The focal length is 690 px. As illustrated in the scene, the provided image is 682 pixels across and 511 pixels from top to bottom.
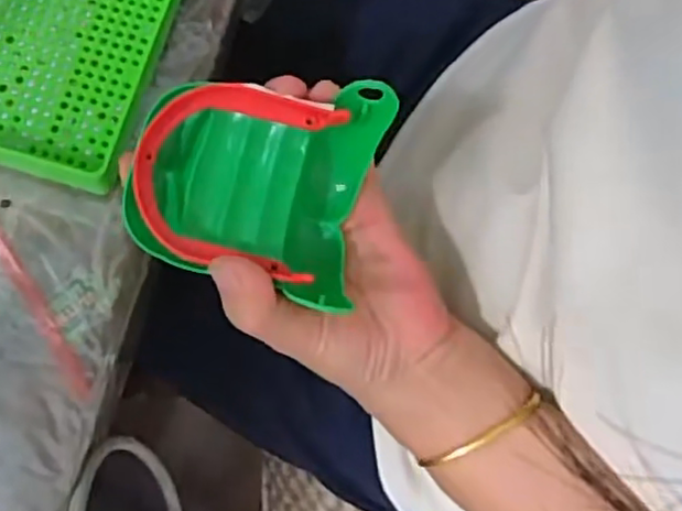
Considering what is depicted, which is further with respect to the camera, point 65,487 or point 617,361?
point 65,487

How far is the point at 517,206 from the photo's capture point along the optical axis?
33.4 centimetres

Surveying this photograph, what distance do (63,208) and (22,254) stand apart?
0.03 m

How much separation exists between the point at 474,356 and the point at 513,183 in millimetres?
80

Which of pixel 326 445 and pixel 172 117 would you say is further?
pixel 326 445

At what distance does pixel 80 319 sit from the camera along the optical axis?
0.33 meters

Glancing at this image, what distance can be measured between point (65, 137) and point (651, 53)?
25.3 cm

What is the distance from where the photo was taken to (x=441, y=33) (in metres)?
0.49

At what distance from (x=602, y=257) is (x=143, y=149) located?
174mm

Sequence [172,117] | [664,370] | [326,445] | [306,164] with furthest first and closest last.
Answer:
[326,445], [306,164], [172,117], [664,370]

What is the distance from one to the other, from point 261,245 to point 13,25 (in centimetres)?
19.1

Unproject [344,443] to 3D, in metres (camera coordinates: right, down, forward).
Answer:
(-0.003, 0.118, 0.469)

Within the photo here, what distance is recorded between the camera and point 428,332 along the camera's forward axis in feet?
1.04

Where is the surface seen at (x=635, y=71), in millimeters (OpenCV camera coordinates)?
(101, -67, 269)

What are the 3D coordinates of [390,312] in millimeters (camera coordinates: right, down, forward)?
(18, 23, 313)

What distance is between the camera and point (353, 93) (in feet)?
0.91

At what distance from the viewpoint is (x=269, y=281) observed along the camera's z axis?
25.9cm

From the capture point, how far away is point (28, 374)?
1.045ft

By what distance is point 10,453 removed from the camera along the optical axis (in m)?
0.31

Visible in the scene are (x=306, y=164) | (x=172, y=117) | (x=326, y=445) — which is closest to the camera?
(x=172, y=117)

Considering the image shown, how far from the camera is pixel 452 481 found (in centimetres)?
33.0

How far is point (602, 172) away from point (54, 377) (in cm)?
25.3

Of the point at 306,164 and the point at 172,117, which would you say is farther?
the point at 306,164
